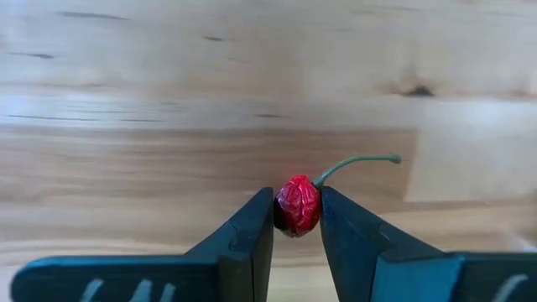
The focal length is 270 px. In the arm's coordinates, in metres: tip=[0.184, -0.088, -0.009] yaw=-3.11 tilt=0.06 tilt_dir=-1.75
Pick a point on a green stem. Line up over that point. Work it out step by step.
Green stem: at (357, 158)
Where the gripper would land: (301, 198)
Gap right in the picture ≈ 0.024 m
Gap up in the picture ≈ 0.014 m
Picture right, in the arm's axes = (cos(yaw), sin(yaw)) = (cos(-3.11), sin(-3.11)) = (-1.000, -0.032)
Picture up, in the arm's axes = (-sin(yaw), cos(yaw)) = (0.032, -1.000)
Move = gap right × picture right + gap up × picture up = 0.024 × (-1.000, -0.032) + 0.014 × (0.032, -1.000) = (-0.024, -0.015) m
Target = tip + move = (0.184, -0.088) + (-0.024, -0.015) = (0.160, -0.103) m
Length of the move = √((-0.024)² + (-0.015)²) = 0.028 m
Lined up to begin with (within 0.02 m)? 0.028 ≥ 0.02, so no
